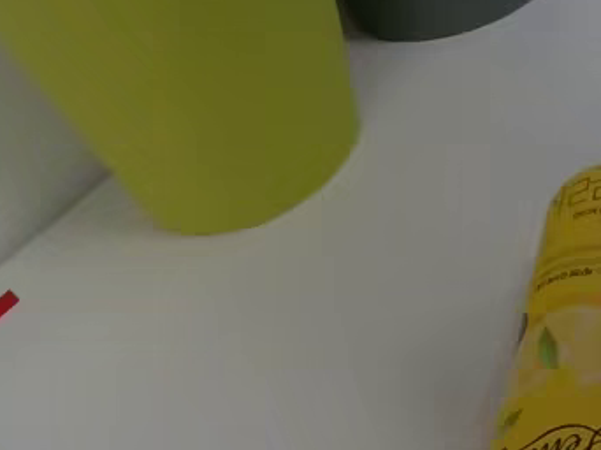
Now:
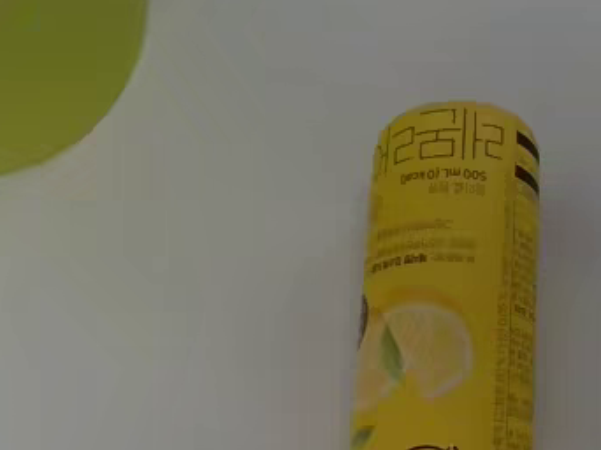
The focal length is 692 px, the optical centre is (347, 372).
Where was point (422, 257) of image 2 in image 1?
[588, 271]
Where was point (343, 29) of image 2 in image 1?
[525, 150]
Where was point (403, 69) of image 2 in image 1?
hidden
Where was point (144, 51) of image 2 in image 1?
[351, 159]
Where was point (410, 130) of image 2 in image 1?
[585, 180]
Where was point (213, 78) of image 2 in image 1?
[405, 179]
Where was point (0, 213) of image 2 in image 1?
[202, 263]
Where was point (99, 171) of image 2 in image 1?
[293, 238]
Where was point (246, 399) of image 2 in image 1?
[388, 425]
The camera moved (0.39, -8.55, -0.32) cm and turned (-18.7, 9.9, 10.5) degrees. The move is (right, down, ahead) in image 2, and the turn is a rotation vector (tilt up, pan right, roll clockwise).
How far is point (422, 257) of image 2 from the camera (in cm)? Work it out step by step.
In image 1: (588, 271)
Lens distortion: small
Corrected for the turn = (588, 271) rotated by (18.7, -9.9, -10.5) degrees = (435, -6)
Shift in y = -6 − 257 = -263 px
Pixels from centre = -6 − 372 = -378 px
Depth = (focal length × move down − pixels from centre × move ahead) / shift = (692 × (-8.55) − (-378) × (-0.32)) / (-263) = (-5916.6 − 120.96) / (-263) = -6037.56 / (-263) = 23.0 cm
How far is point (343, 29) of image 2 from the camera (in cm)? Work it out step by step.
In image 1: (525, 150)
Lens distortion: small
Corrected for the turn = (525, 150) rotated by (18.7, -9.9, -10.5) degrees = (350, -153)
Shift in y = -153 − 29 = -182 px
Pixels from centre = -153 − 372 = -525 px
Depth = (focal length × move down − pixels from centre × move ahead) / shift = (692 × (-8.55) − (-525) × (-0.32)) / (-182) = (-5916.6 − 168) / (-182) = -6084.6 / (-182) = 33.4 cm
